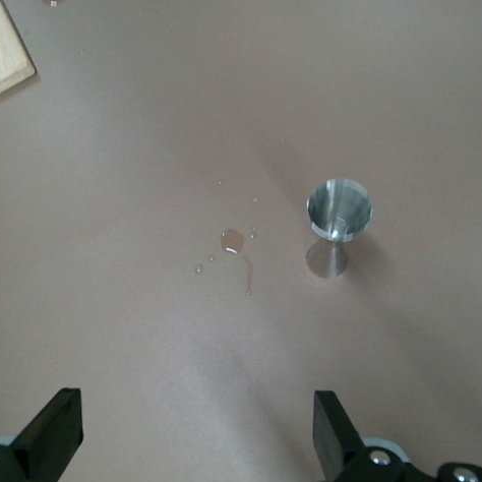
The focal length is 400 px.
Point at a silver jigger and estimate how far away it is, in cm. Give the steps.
Pixel: (346, 207)
Edge pixels: (312, 227), (364, 228)
Size in the image = √((364 - 312)² + (228 - 227)²) = 52 px
True size ≈ 4.0 cm
Depth = focal length · true size / size in the image = 400 · 4.0 / 52 = 30.8 cm
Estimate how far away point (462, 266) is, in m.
0.372
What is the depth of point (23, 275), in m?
0.445
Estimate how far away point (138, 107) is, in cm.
50.7
